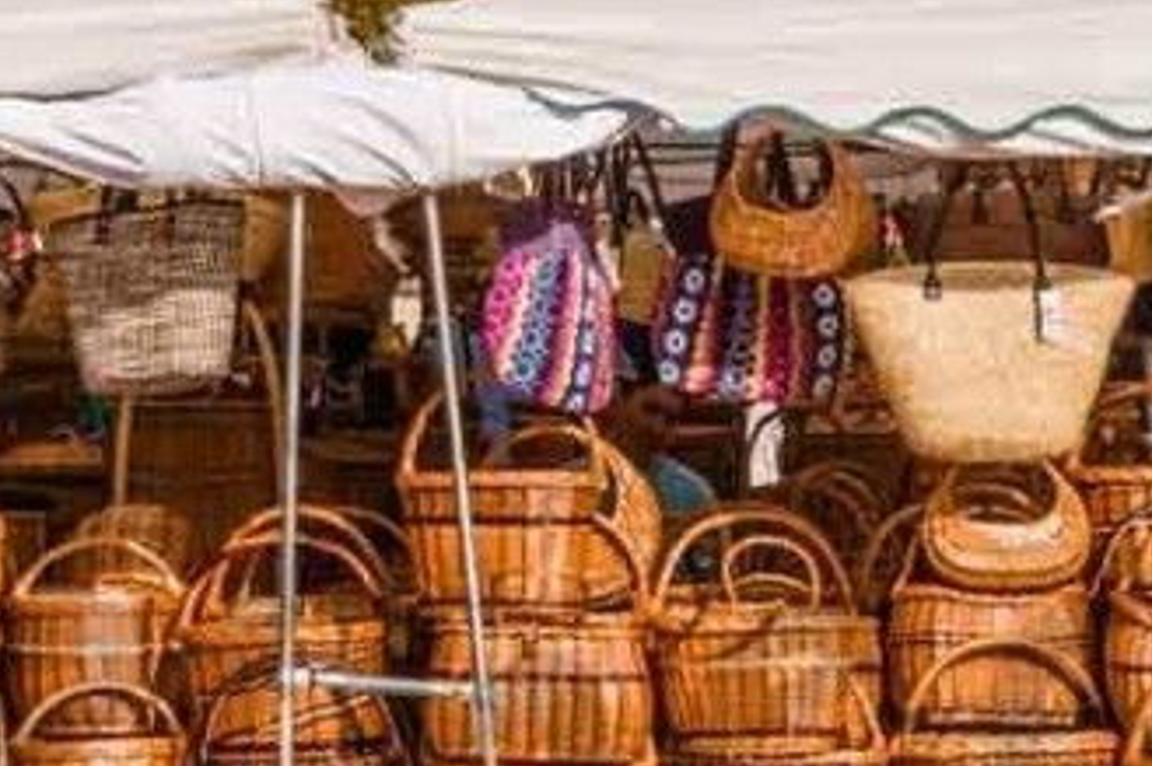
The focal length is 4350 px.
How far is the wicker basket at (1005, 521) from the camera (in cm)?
846.9
